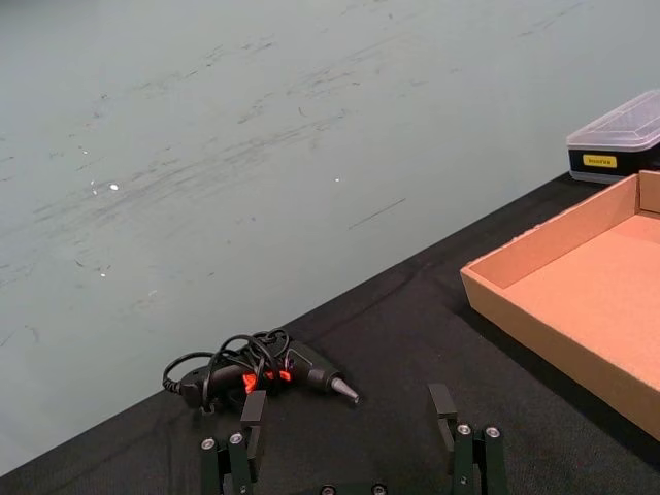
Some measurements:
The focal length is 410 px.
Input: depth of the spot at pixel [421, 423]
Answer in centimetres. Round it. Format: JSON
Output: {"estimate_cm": 27}
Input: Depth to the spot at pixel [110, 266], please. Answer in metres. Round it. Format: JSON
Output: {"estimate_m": 0.63}
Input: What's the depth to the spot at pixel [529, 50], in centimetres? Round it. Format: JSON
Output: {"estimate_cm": 73}
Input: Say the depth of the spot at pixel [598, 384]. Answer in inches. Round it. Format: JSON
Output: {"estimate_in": 9}
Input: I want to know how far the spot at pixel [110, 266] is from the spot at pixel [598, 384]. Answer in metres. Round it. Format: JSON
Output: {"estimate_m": 0.64}
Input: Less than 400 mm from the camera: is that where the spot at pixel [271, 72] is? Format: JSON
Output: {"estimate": false}
